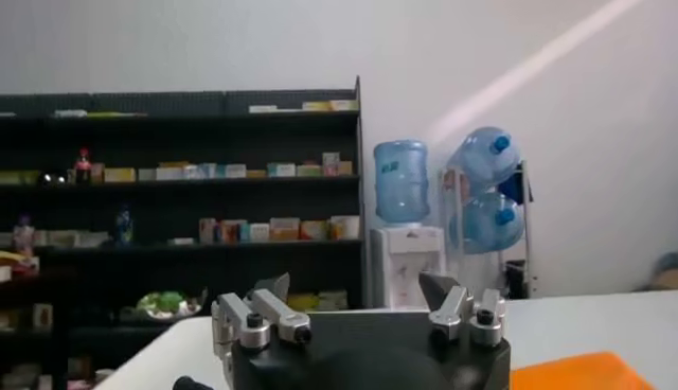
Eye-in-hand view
In this image, the depth of pixel (355, 112) is roughly 176 centimetres.
The depth at pixel (358, 67) is 201 centimetres.
The range from the camera to pixel (545, 111) is 206 centimetres.
The camera is separated from pixel (45, 75) by 192 centimetres.
Seen from the camera, pixel (287, 139) lies at a depth of 195 centimetres.
